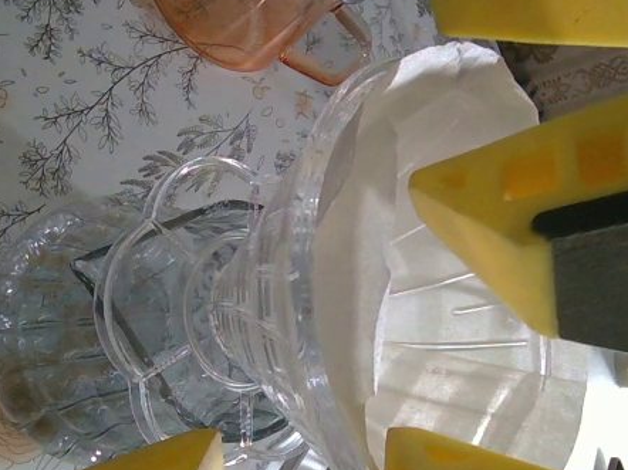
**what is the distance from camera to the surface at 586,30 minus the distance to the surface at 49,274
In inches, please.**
-2.8 in.

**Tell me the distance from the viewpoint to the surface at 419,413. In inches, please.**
5.8 in.

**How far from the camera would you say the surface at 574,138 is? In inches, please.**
3.7 in.

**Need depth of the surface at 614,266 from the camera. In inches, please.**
3.4 in.

